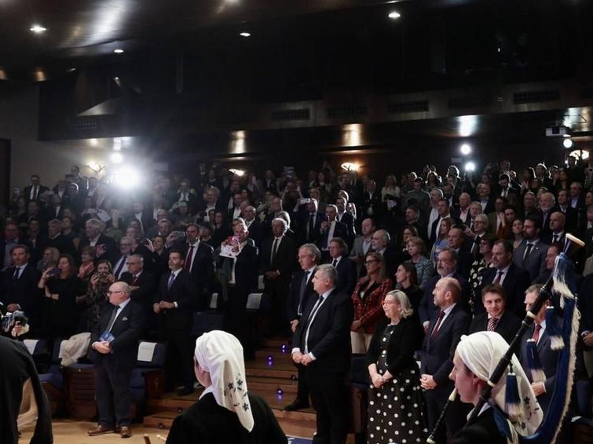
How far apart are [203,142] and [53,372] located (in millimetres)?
8124

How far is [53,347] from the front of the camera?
32.5 ft

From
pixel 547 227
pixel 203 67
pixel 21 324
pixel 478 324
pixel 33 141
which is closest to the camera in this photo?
pixel 21 324

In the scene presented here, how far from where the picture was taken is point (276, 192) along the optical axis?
43.9 feet

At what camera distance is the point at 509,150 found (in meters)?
14.5

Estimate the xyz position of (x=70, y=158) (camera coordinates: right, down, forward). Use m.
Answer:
(-4.85, -1.42, 19.19)

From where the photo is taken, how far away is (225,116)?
51.4ft

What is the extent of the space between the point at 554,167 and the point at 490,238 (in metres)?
6.25

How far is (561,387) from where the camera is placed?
287cm

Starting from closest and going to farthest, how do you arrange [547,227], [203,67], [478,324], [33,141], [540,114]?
1. [478,324]
2. [547,227]
3. [540,114]
4. [203,67]
5. [33,141]

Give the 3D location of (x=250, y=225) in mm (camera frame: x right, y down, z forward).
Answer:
(-556, 47, 10907)

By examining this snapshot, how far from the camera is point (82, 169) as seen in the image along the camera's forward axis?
742 inches

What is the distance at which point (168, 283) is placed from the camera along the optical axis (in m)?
9.26

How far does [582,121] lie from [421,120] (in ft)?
9.29

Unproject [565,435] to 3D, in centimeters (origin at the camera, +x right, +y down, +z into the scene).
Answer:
(183, 147, 511)

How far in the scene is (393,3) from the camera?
36.5 feet

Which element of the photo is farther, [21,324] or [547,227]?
[547,227]

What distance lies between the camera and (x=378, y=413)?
676 centimetres

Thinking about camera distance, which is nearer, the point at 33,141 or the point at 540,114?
the point at 540,114

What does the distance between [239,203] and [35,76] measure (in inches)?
285

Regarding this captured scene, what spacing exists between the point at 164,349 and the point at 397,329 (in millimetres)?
3471

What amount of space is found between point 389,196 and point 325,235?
179 centimetres

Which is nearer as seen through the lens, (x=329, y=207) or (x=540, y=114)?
(x=329, y=207)
